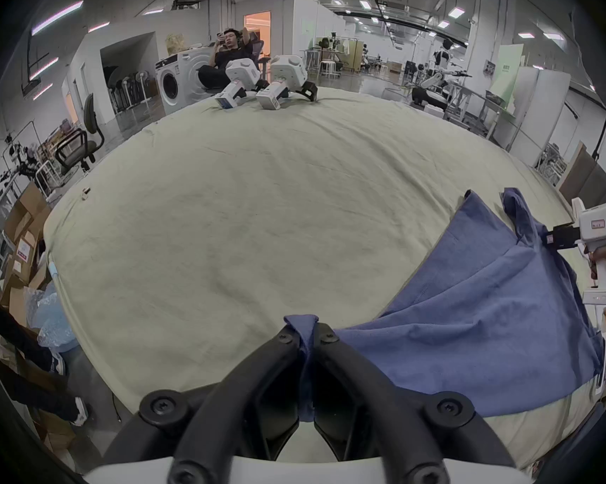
Q1. Give me the depth of the surface at (169, 386). (Unit: cm)
A1. 11.7 cm

Q2. Estimate the distance from the camera to the surface at (394, 237). (Unit: cm)
A2. 21.5 cm

Q3. What's the depth to the surface at (244, 201)? (Unit: cm)
A3. 24.8 cm

Q4. how far away is the surface at (287, 142) from the camera in this shot
(Unit: cm)
A4. 35.2 cm

